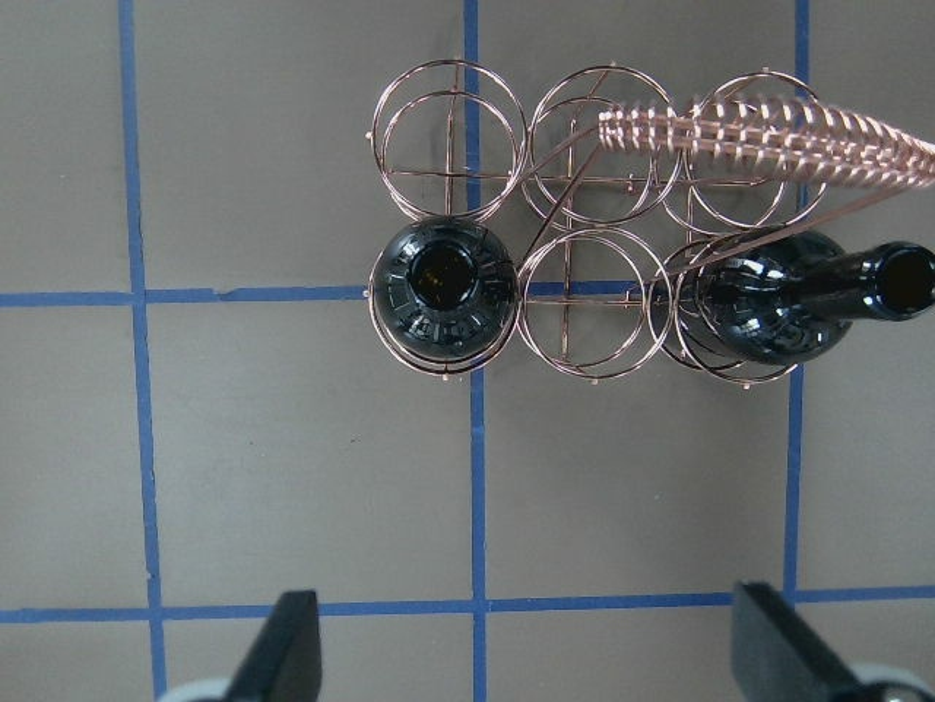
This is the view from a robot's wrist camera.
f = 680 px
How much reach is still needed along the approach axis to get level with the bottle near (777,303)? -> about 6.5 in
Left of the end effector or right of it, where's the bottle near (777,303)? -> right
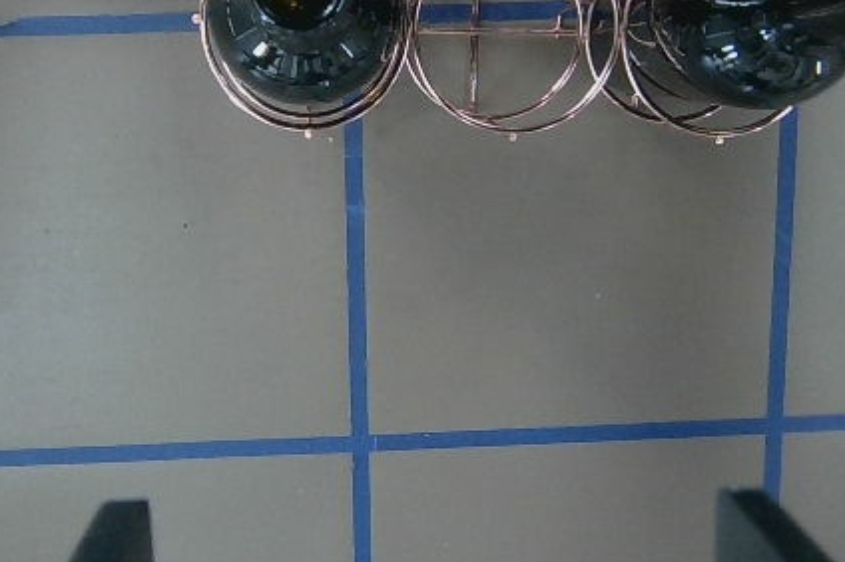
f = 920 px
How much reach is still needed along the approach axis to get level with the bottle near (760,22)? -> about 6.5 in
Left of the end effector or right of it, where's the bottle near (760,22)? -> right
